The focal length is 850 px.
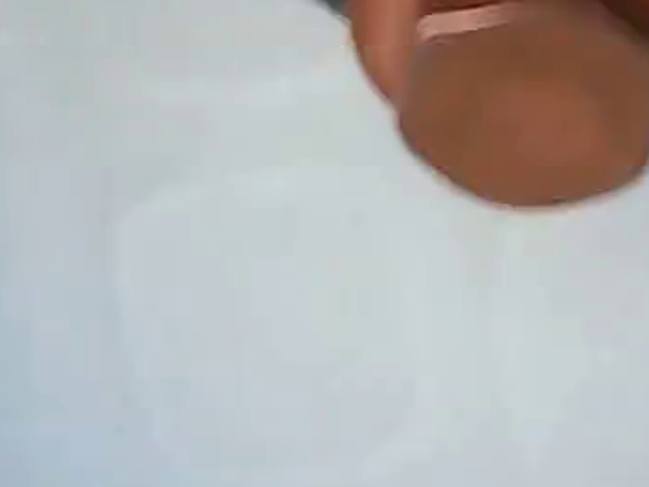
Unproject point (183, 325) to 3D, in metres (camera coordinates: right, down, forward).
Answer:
(-0.041, 0.024, 0.246)

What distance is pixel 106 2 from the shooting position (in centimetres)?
25.0

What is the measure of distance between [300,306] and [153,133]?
0.220 ft

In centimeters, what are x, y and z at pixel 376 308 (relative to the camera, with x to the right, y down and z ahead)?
(1.5, 1.9, 25.2)

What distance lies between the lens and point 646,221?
0.861 feet

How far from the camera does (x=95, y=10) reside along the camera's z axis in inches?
9.83

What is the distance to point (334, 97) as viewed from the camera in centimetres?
25.5

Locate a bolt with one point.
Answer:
(536, 38)

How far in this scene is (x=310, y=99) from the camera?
0.254 m

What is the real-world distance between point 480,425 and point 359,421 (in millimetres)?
36

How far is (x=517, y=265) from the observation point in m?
0.257

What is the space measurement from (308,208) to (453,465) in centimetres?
8.6

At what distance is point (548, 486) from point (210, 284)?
0.115 m

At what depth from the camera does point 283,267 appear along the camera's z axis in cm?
25.0

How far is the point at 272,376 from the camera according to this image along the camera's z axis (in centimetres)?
24.7
